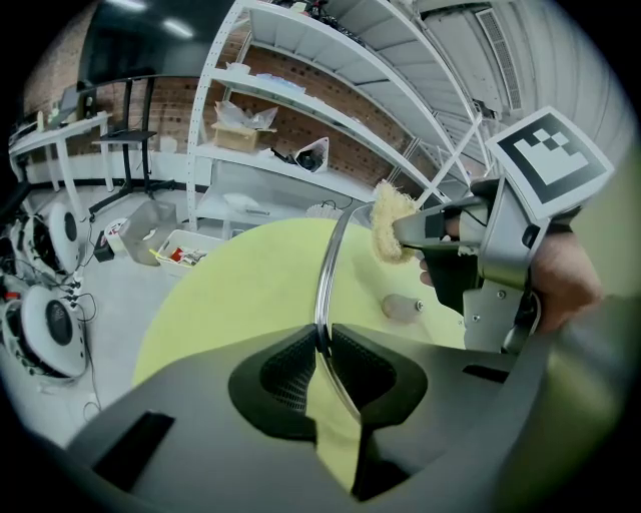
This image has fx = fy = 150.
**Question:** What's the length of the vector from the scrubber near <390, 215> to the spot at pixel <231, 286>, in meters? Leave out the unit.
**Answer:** 0.195

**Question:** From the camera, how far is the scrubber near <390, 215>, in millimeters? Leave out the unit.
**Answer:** 174

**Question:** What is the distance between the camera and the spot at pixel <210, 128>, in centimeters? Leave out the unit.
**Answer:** 64.5

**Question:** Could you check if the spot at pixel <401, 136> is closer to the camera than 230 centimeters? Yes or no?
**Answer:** yes

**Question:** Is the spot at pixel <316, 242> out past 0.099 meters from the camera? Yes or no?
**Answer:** yes

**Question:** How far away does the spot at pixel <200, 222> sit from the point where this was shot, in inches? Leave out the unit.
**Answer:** 38.7

